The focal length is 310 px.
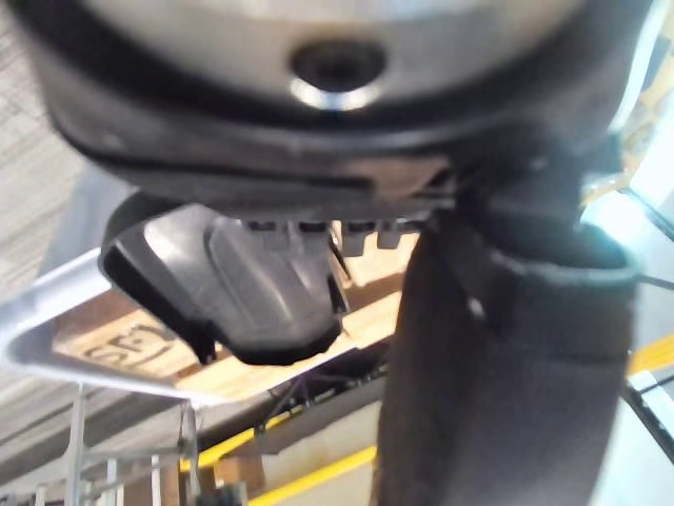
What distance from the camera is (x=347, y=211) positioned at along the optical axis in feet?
0.24

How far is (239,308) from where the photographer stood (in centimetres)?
28.4

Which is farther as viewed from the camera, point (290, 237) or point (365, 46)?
point (290, 237)

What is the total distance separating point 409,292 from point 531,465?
0.03m

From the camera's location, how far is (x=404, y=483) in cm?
6.1

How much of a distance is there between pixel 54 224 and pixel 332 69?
1.19 m

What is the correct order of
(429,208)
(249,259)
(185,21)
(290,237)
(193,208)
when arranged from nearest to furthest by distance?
(185,21) → (429,208) → (290,237) → (193,208) → (249,259)

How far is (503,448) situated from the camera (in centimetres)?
4.6

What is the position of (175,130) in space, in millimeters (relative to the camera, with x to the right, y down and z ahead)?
(-28, -23, 52)

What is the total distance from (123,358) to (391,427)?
0.35 meters

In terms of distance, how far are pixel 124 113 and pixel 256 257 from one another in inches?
8.17

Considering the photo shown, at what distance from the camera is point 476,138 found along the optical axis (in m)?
0.05

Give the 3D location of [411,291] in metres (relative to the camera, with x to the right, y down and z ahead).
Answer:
(0.013, 0.004, 0.063)

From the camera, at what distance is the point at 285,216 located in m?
0.08

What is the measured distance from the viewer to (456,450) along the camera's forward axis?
50mm

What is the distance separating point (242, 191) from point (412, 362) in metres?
0.05

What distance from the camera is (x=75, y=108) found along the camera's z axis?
50 mm

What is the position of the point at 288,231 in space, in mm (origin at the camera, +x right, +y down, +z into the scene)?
(-20, -13, 102)

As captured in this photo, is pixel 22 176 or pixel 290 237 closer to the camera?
pixel 290 237

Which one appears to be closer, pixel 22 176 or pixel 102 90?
pixel 102 90

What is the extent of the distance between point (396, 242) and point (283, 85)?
0.227ft

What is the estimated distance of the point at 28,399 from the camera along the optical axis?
1.33m

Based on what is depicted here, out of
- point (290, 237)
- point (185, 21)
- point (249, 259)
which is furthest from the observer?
point (249, 259)
